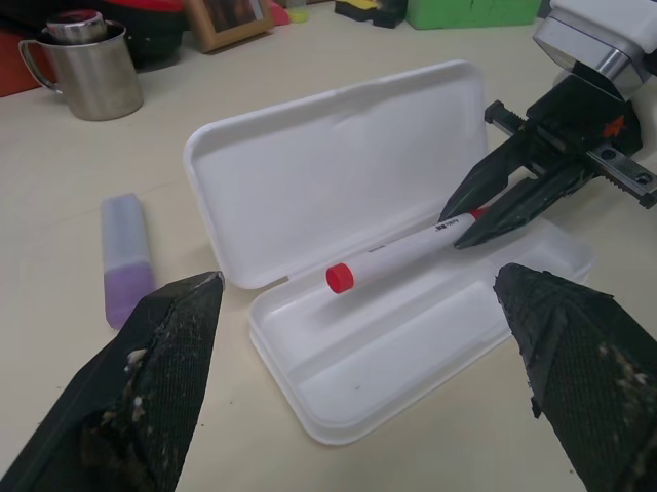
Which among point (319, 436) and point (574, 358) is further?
point (319, 436)

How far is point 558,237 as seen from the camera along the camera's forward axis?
0.270 metres

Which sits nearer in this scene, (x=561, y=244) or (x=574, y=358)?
(x=574, y=358)

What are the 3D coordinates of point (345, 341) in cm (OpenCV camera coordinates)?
(0.9, 4.9, 21.6)

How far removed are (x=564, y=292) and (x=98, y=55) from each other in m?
0.443

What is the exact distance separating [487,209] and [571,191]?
46 mm

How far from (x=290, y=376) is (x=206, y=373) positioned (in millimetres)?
119

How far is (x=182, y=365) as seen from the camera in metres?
0.073

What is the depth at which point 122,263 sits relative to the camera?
239 mm

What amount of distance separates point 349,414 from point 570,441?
0.421ft

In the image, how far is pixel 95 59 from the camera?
381 millimetres

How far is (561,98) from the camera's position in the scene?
22.3cm

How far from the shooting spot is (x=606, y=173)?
0.674 ft

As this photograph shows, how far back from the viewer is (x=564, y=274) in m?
0.247

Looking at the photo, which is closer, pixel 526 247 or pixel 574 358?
pixel 574 358

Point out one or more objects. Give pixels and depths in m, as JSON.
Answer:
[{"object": "marker", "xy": [399, 252], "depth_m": 0.214}]

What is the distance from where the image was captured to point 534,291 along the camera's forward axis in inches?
3.34

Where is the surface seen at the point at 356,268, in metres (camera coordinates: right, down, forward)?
(0.014, 0.009, 0.201)
